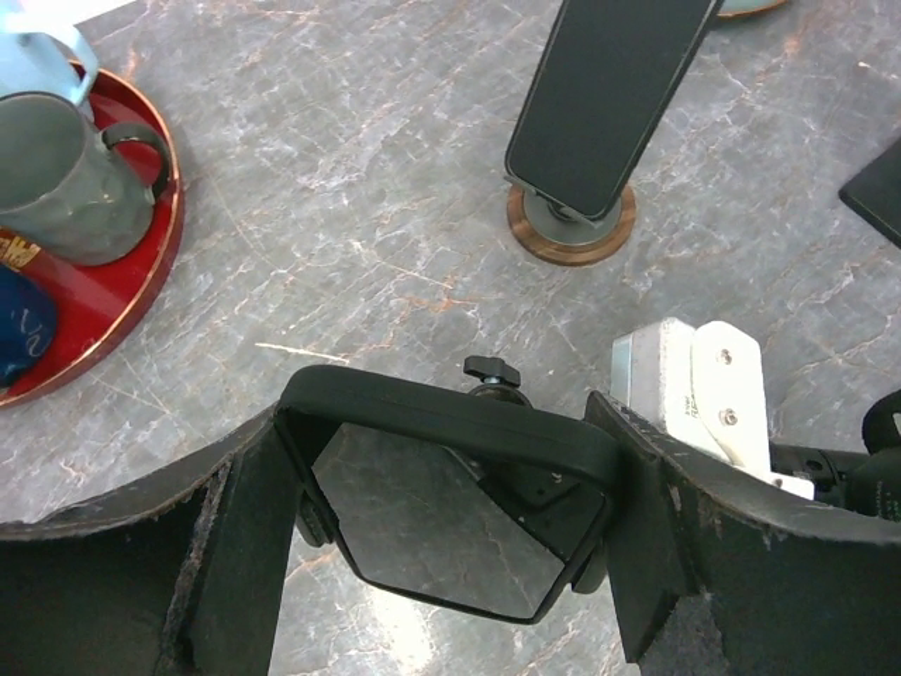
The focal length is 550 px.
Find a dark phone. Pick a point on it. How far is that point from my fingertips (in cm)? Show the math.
Where the fingertips would meet: pixel (452, 409), depth ≈ 14.9 cm
Dark phone: pixel (617, 57), depth ≈ 28.9 cm
Forward = object depth - fingertip depth = 28.9 - 14.9 = 14.0 cm
Right of the fingertips ≈ 8.5 cm
Down from the fingertips ≈ -16.8 cm
Straight-line distance = √(forward² + right² + down²) = √(14.0² + 8.5² + (-16.8)²) = 23.5 cm
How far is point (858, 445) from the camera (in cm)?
34.6
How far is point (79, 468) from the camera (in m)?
0.367
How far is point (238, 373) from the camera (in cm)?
38.3
